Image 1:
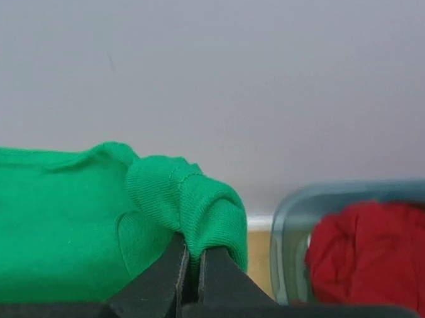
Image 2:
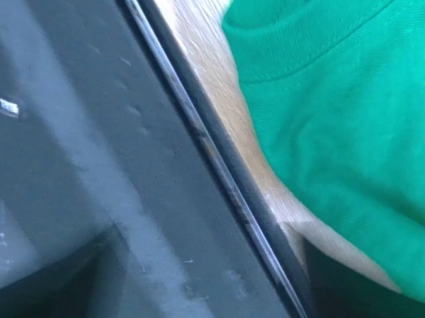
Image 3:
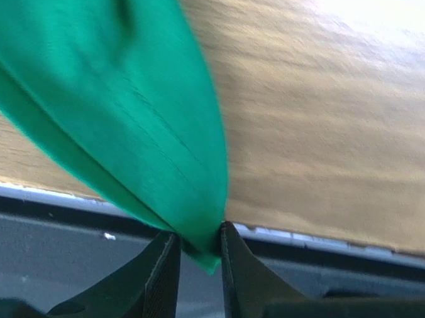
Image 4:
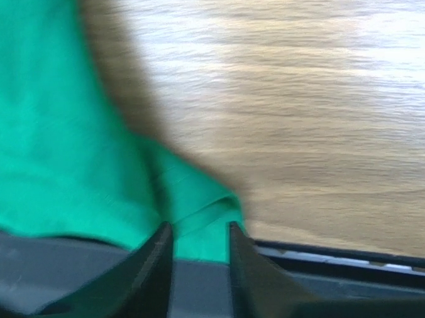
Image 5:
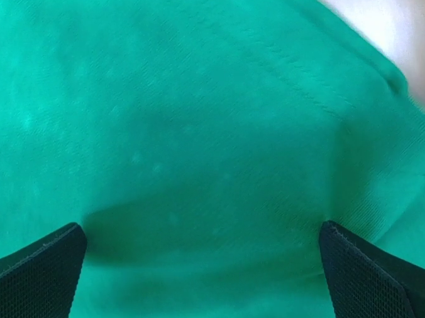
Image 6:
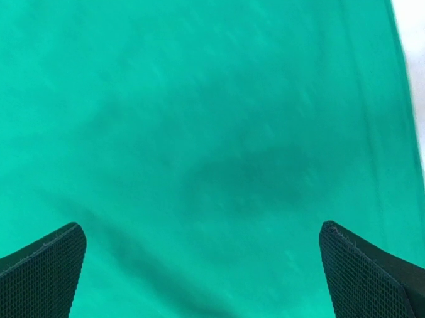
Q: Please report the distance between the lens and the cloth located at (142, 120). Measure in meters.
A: 0.231 m
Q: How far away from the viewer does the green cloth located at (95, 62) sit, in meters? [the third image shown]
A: 0.115 m
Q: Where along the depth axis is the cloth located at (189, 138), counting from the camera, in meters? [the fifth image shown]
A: 0.145 m
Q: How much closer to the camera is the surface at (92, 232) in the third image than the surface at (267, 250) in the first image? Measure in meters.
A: 0.484 m
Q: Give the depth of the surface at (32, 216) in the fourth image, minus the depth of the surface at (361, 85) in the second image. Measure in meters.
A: 0.054 m
